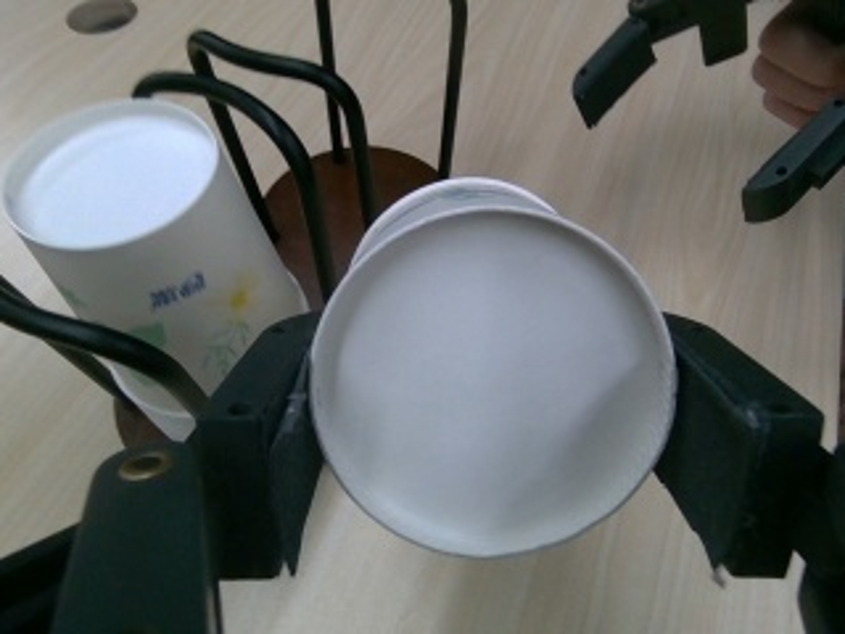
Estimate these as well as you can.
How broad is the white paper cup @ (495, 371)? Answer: 52 mm
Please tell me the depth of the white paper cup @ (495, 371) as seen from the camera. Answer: 83 mm
